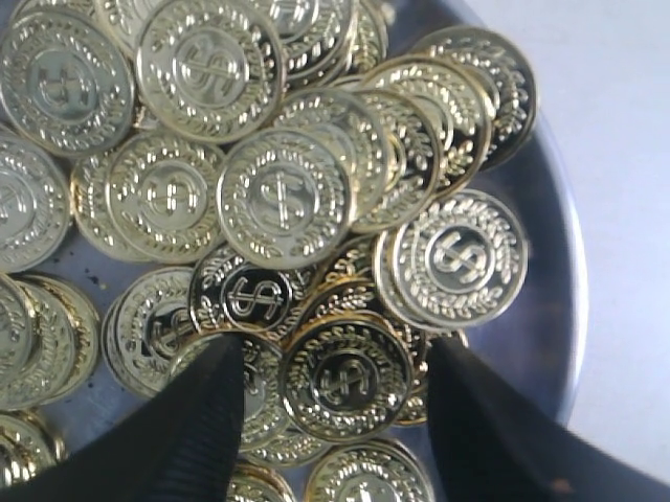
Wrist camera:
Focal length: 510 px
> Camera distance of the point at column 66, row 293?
5.3 inches
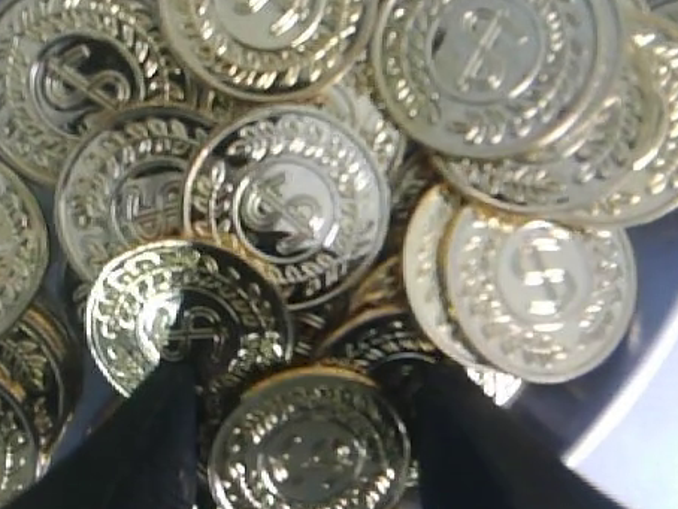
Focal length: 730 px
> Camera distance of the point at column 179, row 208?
4.5 inches
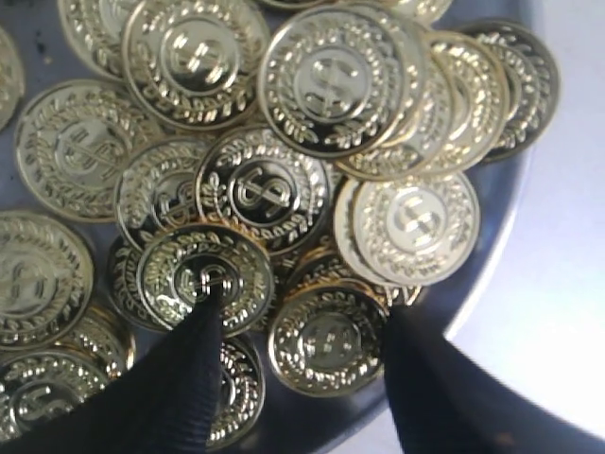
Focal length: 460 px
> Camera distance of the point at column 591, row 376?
6.4 inches
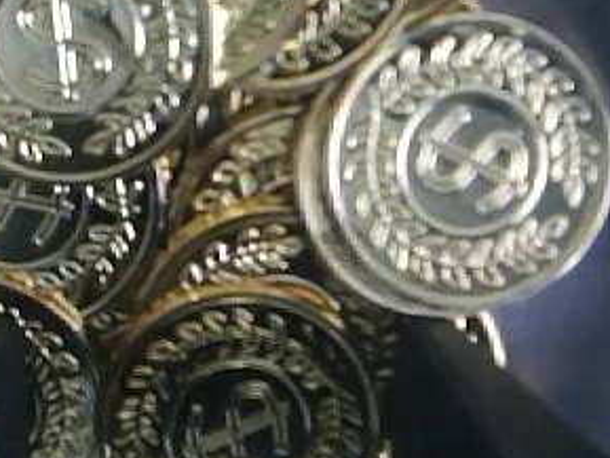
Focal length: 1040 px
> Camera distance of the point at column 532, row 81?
4.7 inches
